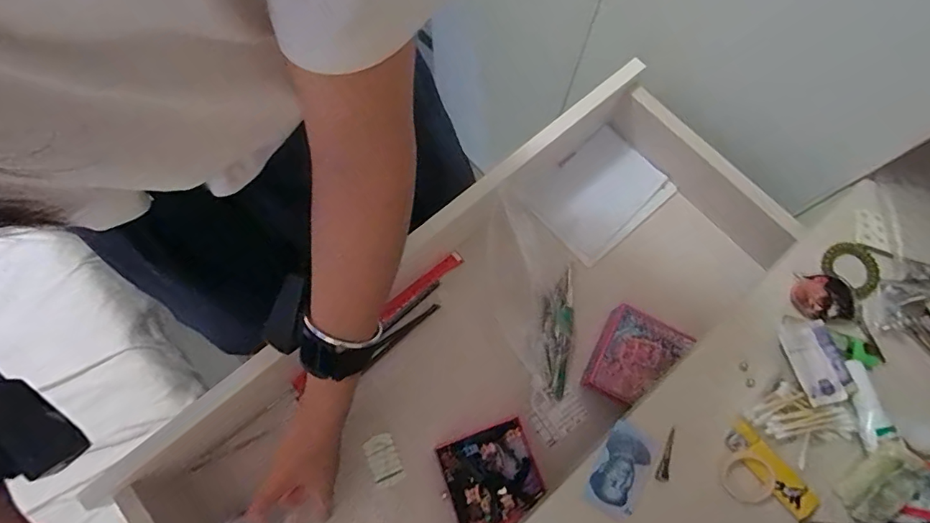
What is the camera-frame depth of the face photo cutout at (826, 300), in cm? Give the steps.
Edge pixels: (789, 297), (854, 297)
Real span parallel to the image plane ≈ 5.8 cm
Apparent span = 854 − 789 = 65 px
Focal length ≈ 480 px
Distance = focal length × real span / apparent span = 480 × 5.8 / 65 = 42.8 cm
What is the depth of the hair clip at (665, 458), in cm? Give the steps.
Edge pixels: (670, 429), (663, 482)
Real span parallel to the image plane ≈ 4.4 cm
Apparent span = √((670 − 663)² + (482 − 429)²) = 53 px
Distance = focal length × real span / apparent span = 480 × 4.4 / 53 = 39.8 cm
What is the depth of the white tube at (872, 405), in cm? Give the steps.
Edge pixels: (845, 360), (885, 440)
Real span parallel to the image plane ≈ 7.4 cm
Apparent span = √((885 − 845)² + (440 − 360)²) = 89 px
Distance = focal length × real span / apparent span = 480 × 7.4 / 89 = 39.9 cm
